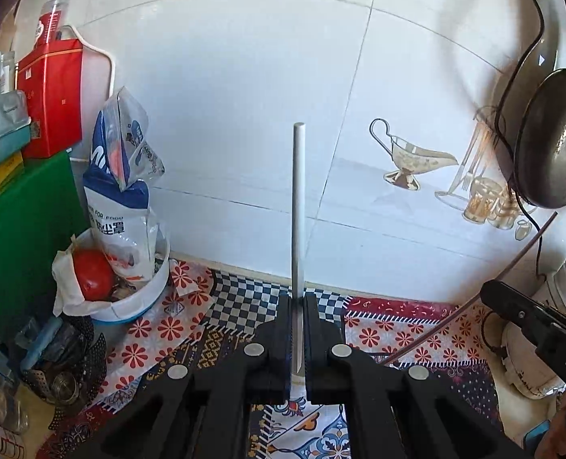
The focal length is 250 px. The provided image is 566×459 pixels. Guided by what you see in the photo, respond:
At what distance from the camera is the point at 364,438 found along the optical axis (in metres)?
0.041

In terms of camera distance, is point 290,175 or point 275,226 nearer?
point 290,175

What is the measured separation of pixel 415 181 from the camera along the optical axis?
292 millimetres

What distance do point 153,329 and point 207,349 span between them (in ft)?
0.298

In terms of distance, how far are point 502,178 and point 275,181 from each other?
34.3 cm

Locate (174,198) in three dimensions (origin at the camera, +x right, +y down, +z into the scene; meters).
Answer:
(-0.171, -0.050, 0.361)

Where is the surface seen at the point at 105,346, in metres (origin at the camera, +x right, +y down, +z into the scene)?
(-0.261, 0.164, 0.260)

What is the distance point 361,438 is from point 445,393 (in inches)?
1.21

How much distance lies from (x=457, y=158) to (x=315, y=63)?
0.717 ft

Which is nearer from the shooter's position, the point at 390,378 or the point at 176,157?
the point at 390,378

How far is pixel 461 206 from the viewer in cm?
29.6

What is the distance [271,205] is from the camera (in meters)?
0.347

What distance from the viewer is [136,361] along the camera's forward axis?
10.35 inches

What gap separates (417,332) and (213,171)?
463 millimetres

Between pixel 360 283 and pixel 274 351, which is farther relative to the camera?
pixel 360 283

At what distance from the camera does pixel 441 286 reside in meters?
0.389

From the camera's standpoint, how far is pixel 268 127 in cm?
28.4

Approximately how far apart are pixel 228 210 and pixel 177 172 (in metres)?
0.098

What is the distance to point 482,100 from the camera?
0.674ft

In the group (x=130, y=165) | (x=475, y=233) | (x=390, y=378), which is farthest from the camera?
(x=475, y=233)

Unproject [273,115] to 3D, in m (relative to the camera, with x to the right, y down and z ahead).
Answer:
(-0.012, -0.136, 0.275)

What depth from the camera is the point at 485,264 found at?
1.131 feet

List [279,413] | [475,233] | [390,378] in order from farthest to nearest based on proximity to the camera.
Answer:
1. [475,233]
2. [279,413]
3. [390,378]
